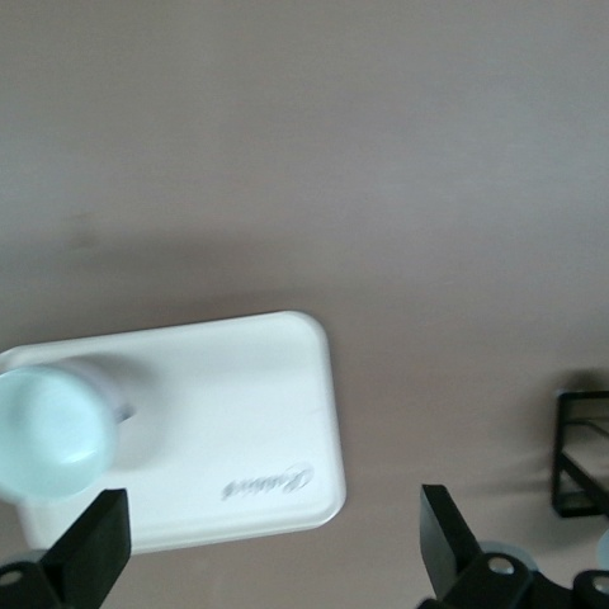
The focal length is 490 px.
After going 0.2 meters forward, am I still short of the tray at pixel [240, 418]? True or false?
True
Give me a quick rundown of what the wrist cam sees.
A white rectangular tray with rounded corners lies on a plain greyish-beige surface, with a pale blue-green round cup or bowl at its left end. A black open-frame object is partly cut off at the right edge. Black gripper parts show along the bottom of the frame.
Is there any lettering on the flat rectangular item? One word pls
Yes
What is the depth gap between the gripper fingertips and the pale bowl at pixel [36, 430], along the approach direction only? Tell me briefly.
0.274 meters.
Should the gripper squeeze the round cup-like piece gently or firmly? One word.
Gently
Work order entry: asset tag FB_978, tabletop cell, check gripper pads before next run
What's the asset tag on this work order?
The asset tag is FB_978.
